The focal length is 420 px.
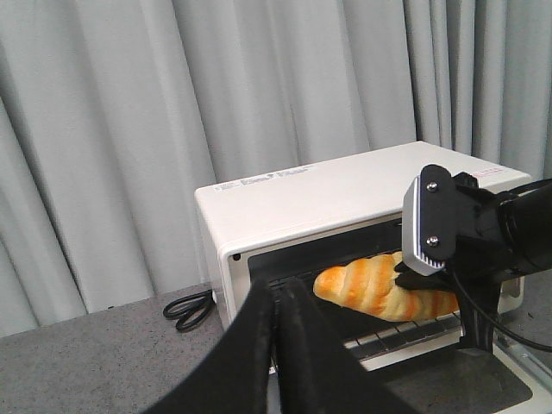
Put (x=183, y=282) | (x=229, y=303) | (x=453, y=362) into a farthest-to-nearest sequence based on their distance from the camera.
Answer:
(x=183, y=282), (x=453, y=362), (x=229, y=303)

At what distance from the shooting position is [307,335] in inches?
3.23

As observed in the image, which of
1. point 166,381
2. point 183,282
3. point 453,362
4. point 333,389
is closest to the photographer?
point 333,389

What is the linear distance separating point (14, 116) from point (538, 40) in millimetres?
903

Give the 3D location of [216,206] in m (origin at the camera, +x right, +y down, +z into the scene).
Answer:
(-0.071, 0.020, 0.495)

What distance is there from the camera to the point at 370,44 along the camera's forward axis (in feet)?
2.443

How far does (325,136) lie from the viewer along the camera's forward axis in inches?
28.53

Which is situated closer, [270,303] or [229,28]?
[270,303]

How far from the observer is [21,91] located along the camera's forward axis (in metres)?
0.573

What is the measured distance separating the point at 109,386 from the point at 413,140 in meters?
0.636

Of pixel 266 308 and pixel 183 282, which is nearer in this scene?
pixel 266 308

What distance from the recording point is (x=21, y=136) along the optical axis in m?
0.598

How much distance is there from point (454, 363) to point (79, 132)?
1.867 ft

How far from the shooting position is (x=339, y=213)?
431 millimetres

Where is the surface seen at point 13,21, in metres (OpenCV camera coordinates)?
(-0.337, -0.216, 0.548)

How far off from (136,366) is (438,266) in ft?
1.443

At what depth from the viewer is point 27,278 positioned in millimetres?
649

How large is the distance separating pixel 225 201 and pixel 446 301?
0.264m

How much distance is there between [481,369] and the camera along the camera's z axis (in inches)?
18.75

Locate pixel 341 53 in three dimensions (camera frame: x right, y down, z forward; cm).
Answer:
(10.3, -21.5, 67.2)

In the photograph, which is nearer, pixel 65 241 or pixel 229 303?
pixel 229 303

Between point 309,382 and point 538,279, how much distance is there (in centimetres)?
66.9

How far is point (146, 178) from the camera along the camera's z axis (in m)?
0.677
